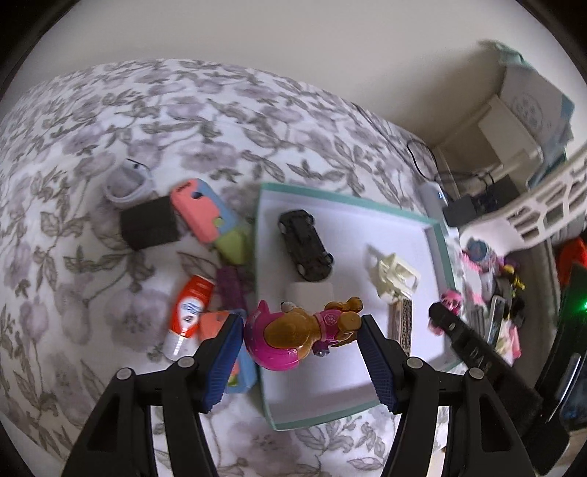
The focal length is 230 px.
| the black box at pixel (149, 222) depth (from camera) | 15 cm |
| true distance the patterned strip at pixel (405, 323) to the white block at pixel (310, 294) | 13 cm |
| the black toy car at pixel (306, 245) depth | 21 cm |
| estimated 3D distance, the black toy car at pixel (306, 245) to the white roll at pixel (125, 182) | 21 cm |
